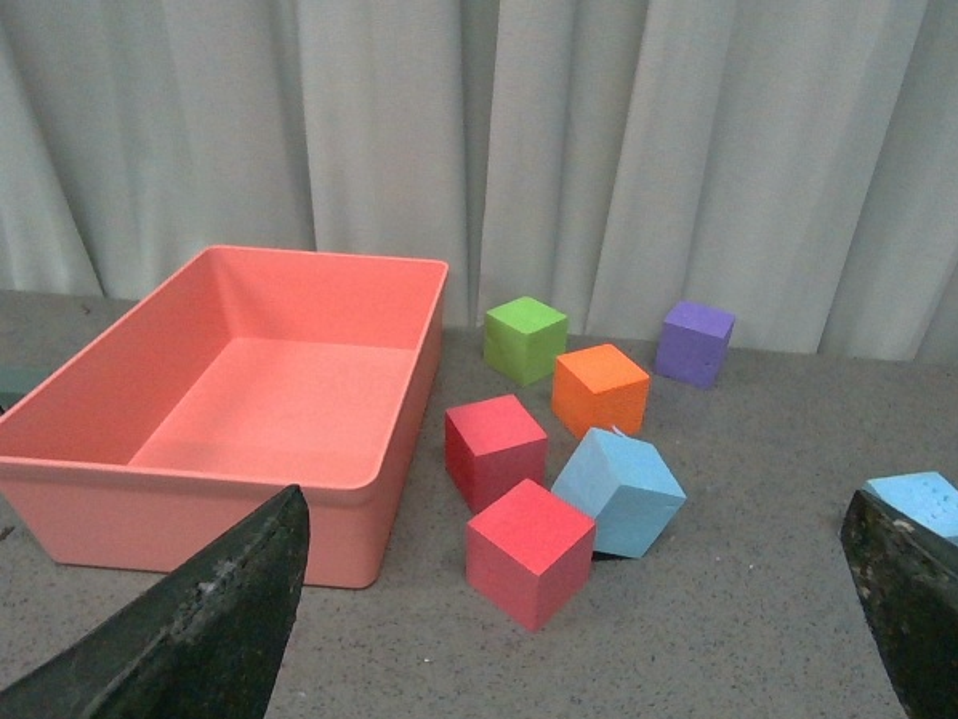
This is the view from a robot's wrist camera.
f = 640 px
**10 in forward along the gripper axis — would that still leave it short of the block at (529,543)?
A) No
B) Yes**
A)

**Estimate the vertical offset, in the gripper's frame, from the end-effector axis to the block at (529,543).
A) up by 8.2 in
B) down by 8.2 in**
B)

